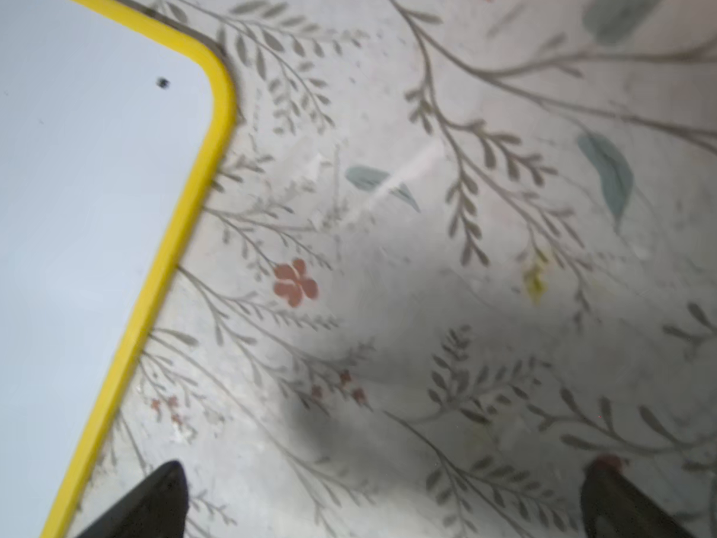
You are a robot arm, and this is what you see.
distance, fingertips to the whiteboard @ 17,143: 16 cm
